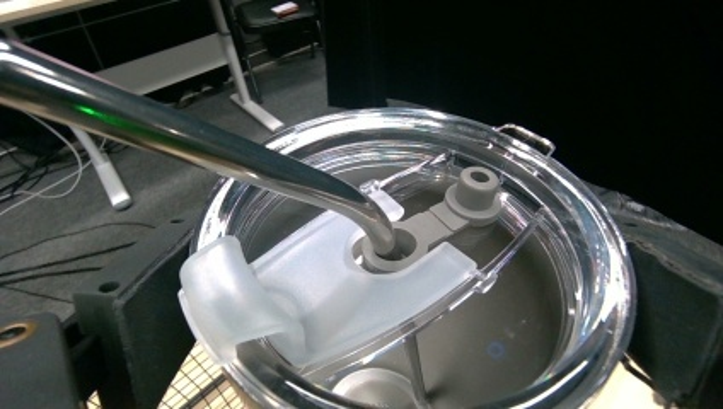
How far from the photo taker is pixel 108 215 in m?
1.46

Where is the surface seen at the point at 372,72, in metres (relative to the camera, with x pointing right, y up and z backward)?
(0.040, 0.485, -1.353)

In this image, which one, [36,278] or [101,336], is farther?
[36,278]

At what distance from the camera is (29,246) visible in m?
1.37

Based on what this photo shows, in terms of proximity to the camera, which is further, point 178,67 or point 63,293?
point 178,67

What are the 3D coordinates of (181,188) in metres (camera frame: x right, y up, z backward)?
(-0.757, 0.070, -1.550)

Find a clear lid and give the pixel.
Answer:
(444, 282)

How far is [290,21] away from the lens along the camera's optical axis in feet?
6.07

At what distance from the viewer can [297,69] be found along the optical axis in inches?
90.88

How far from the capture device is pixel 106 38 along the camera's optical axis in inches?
61.15

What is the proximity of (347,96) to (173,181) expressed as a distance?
0.83m

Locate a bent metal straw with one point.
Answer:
(171, 132)

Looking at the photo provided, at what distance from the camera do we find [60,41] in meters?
1.47

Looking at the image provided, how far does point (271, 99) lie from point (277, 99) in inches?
1.16

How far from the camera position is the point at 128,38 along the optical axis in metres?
1.60

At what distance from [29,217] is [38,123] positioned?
0.45 meters

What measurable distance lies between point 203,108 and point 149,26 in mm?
475

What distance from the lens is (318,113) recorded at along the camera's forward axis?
1904 mm

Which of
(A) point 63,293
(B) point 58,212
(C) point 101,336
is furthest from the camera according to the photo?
(B) point 58,212
